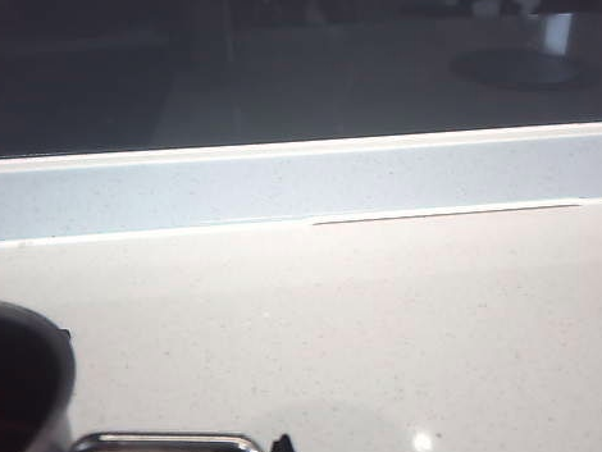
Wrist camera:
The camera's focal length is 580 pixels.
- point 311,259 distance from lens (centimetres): 36
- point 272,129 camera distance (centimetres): 40
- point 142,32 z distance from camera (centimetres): 37
